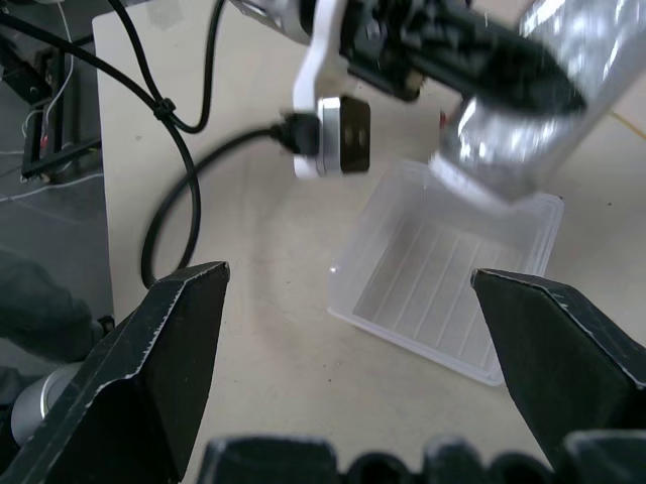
<question>I need the actual distance from the spot at (x=466, y=172) to the spot at (x=329, y=376), not the on-screen one.
A) 10.1 inches
B) 37.5 inches
C) 5.2 inches
D) 19.5 inches</question>
<answer>C</answer>
<question>What's the distance between the spot at (x=298, y=280) and the spot at (x=298, y=192)?
A) 5.0 inches
B) 2.9 inches</question>
<answer>B</answer>
<question>Depth reading at the spot at (x=460, y=59)?
A) 5.9 inches
B) 9.9 inches
C) 2.1 inches
D) 3.5 inches</question>
<answer>A</answer>
